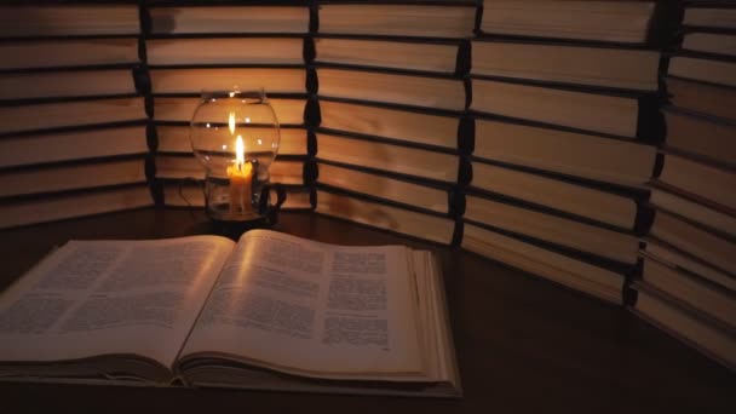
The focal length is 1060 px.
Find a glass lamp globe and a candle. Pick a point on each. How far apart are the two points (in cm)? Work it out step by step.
Glass lamp globe: at (235, 151), depth ≈ 121.6 cm
Candle: at (240, 180), depth ≈ 115.7 cm
Offset across the image ≈ 3.7 cm
Depth offset = 121.6 - 115.7 = 5.9 cm
Distance = √(offset across the image² + depth offset²) = √(3.7² + 5.9²) = 7.0 cm
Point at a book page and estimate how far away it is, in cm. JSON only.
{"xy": [312, 310], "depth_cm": 95.0}
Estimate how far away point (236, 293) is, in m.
0.947
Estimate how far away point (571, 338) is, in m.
0.979
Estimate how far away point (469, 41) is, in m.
1.091
